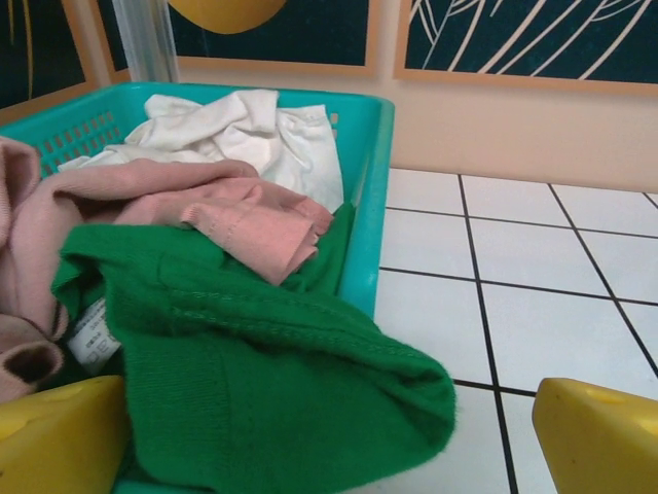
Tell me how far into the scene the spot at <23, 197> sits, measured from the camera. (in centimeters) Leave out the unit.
12.4
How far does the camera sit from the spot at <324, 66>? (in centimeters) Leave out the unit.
43.9
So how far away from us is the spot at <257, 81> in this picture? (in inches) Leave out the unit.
18.1
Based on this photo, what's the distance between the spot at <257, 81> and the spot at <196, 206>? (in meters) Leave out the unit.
0.380
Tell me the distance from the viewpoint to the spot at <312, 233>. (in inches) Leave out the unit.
5.4
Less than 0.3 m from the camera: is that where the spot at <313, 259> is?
Yep
